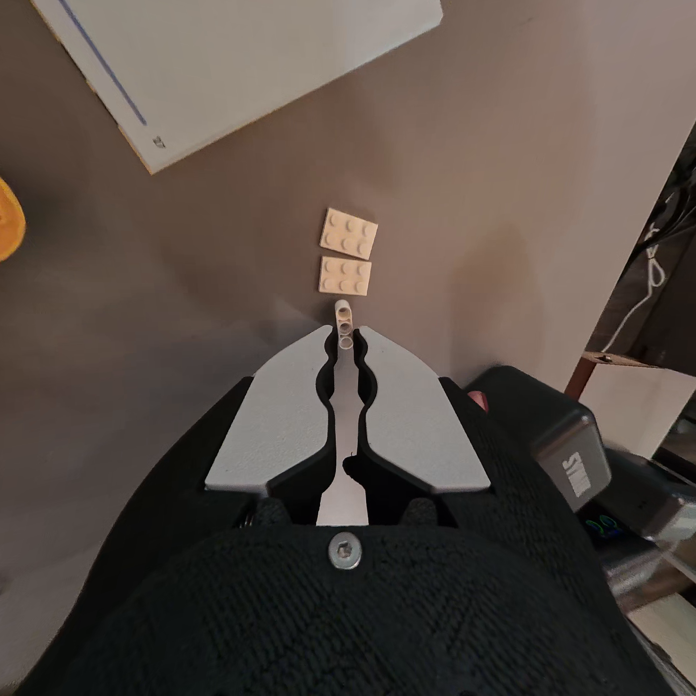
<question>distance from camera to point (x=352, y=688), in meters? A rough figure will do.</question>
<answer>0.04 meters</answer>
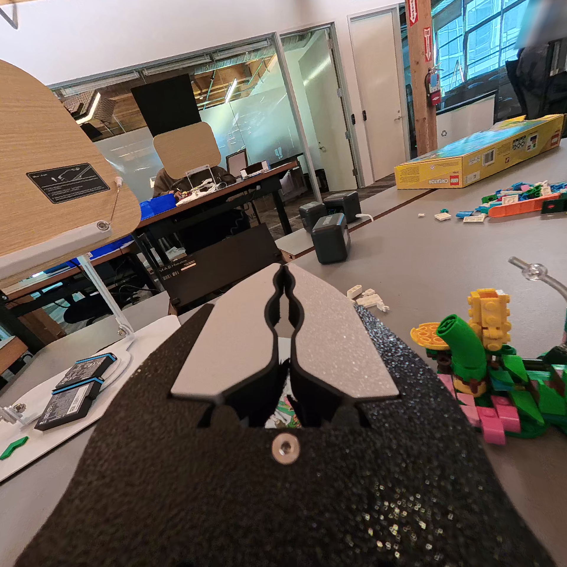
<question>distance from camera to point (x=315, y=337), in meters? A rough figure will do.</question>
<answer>0.08 meters</answer>
